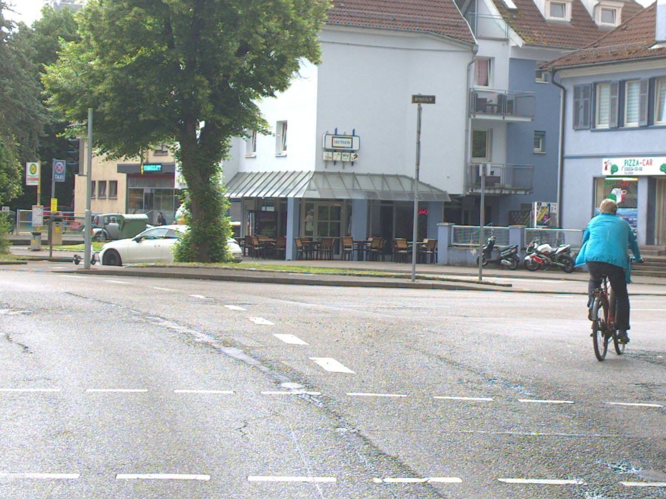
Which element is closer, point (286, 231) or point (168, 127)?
point (168, 127)

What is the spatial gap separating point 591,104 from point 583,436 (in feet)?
152

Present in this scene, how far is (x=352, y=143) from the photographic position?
58989 millimetres

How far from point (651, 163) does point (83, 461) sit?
4567 centimetres

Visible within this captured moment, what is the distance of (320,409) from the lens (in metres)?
12.0

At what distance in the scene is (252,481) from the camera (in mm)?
8790

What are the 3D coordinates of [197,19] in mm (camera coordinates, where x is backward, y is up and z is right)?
(-38586, 5615, -3336)

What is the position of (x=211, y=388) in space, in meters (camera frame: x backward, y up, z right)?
(-13.22, -1.16, -1.02)

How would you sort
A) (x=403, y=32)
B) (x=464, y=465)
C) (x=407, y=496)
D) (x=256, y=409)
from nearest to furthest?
(x=407, y=496)
(x=464, y=465)
(x=256, y=409)
(x=403, y=32)

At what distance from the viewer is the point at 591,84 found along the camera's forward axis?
56538mm

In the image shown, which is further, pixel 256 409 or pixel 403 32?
pixel 403 32

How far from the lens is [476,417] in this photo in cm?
1189

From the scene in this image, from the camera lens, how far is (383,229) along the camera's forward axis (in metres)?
62.1

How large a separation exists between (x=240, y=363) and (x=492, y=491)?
6897mm

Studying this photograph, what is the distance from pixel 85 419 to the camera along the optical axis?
11.0 m

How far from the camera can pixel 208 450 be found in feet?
32.2

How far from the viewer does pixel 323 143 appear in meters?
59.2

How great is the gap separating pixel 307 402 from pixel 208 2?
88.1ft

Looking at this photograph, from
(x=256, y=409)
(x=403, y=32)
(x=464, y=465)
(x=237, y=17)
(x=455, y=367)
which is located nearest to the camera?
(x=464, y=465)

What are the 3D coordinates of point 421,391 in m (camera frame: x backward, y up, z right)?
(-13.48, -1.21, 0.76)

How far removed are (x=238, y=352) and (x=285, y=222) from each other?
4907 centimetres

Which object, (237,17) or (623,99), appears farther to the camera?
(623,99)

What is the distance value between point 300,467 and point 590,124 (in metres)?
48.3
